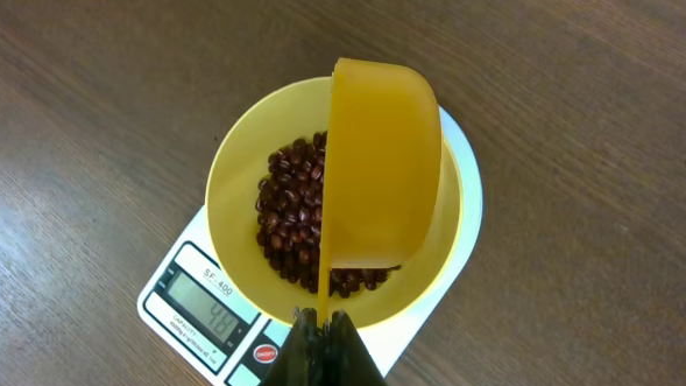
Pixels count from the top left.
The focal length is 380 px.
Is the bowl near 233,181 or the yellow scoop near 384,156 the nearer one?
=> the yellow scoop
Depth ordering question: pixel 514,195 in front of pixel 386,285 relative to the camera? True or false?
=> false
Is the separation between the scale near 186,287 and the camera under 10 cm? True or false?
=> false
